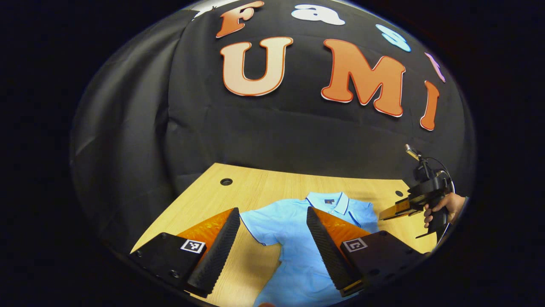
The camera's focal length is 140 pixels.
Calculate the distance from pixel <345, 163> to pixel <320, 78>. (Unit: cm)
43.8 centimeters
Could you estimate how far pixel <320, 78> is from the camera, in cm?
41.4 centimeters
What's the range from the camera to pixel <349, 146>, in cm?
51.8 centimeters
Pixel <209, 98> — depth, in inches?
21.3 inches
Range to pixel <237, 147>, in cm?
63.8 centimeters
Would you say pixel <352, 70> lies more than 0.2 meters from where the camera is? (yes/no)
Yes
